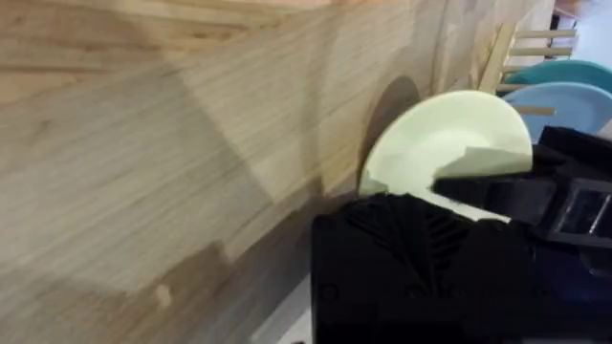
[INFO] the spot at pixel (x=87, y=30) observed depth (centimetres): 7.9
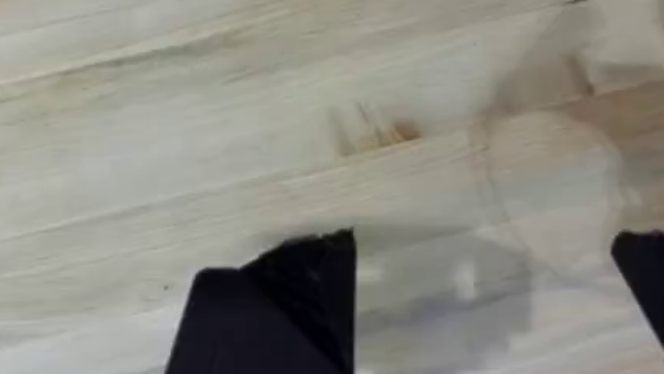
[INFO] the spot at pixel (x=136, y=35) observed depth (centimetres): 53.9
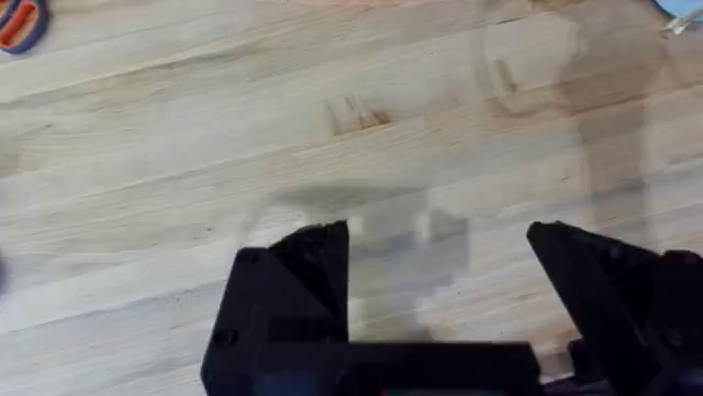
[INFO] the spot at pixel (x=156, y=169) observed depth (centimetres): 49.4
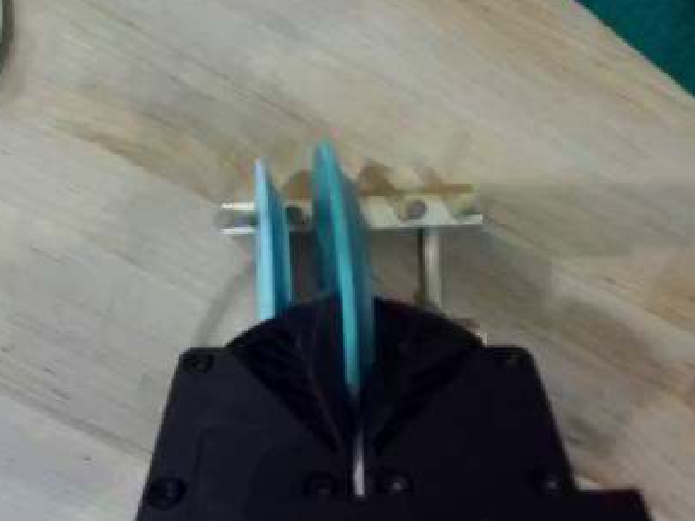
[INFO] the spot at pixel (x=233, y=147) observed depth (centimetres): 31.4
